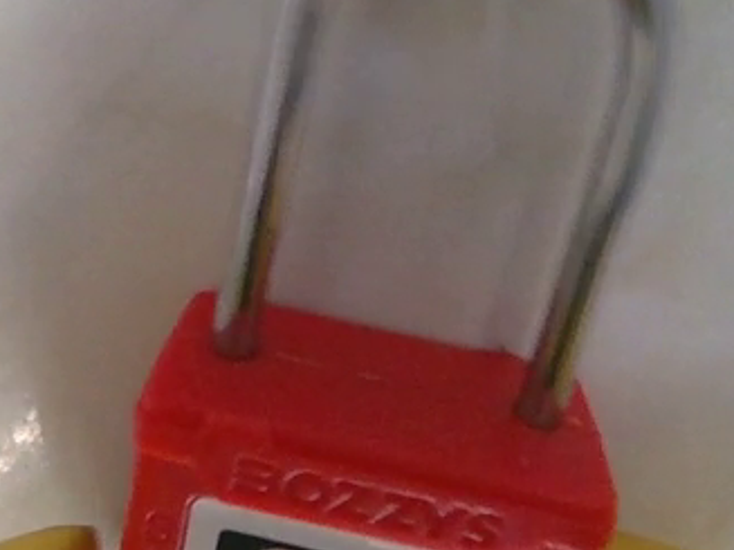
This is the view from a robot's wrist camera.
[request] Camera-to-point at (349, 358) range (inches)? Round it. Spell it out.
[reply] Three inches.
[request] What's the depth to the point at (90, 203) (inches)? Round it. Spell it out.
[reply] Three inches.
[request] Depth reading at the point at (234, 151) (inches)? Round it. Spell it out.
[reply] Three inches.
[request] Range to the point at (30, 142) (inches)? Round it. Spell it out.
[reply] Three inches.
[request] I'd like the distance from the camera to the point at (418, 232). (in inches) Round it. Spell it out.
[reply] Three inches.
[request] What's the distance to the point at (483, 171) from the camera position (inches)? Round it. Spell it out.
[reply] Three inches.
[request] From where this photo was taken, how far away is the point at (629, 344) (inches)? Round it. Spell it out.
[reply] Three inches.
